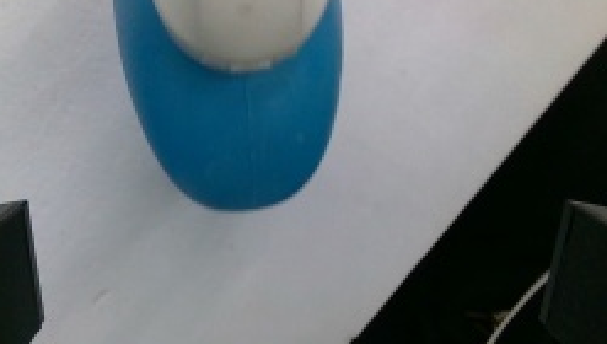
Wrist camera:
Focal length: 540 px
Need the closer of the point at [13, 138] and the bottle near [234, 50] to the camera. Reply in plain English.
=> The bottle near [234, 50] is closer to the camera.
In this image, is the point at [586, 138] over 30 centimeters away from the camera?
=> Yes
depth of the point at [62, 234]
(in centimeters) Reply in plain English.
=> Estimated at 26.8 centimeters.
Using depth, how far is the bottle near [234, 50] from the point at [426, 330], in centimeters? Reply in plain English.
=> It comes to 38.7 centimeters.
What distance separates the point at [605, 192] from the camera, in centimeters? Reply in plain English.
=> The depth is 41.9 centimeters.
